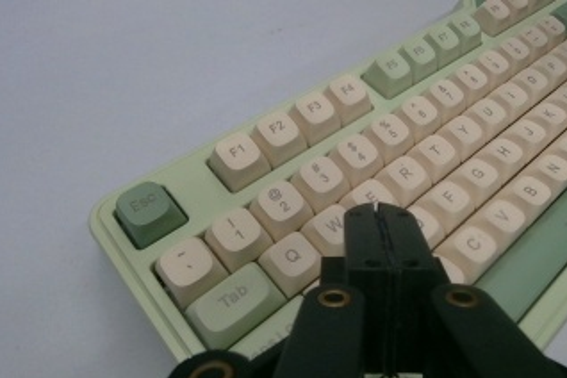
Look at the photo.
How wide is the green Esc key @ (150,214) where the fingers would close on it? Measure in centimeters. Format: JSON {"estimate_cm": 1.7}
Hey, which is nearer the camera, the keyboard @ (489,129) or the green spacebar @ (528,266)? Format: JSON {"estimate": "green spacebar"}
